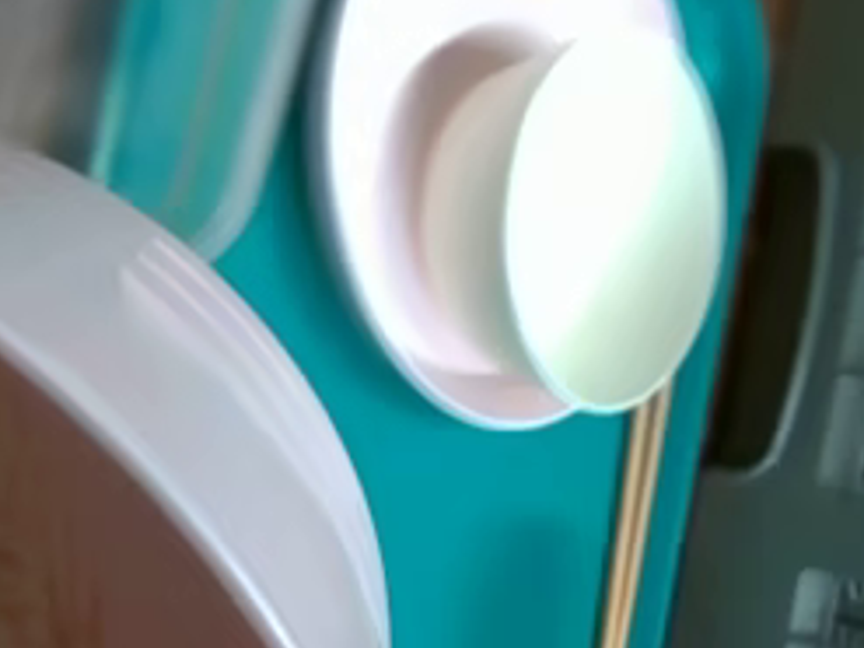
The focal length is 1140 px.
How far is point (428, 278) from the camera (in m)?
0.352
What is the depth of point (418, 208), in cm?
34.7
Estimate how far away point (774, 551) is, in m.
0.489
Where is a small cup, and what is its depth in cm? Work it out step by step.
Position in the image: (575, 176)
Endpoints: (571, 43), (571, 404)
Size in the image = 404 - 43 = 361 px
Real size ≈ 10.6 cm
Distance = focal length × real size / size in the image = 1140 × 10.6 / 361 = 33.5 cm
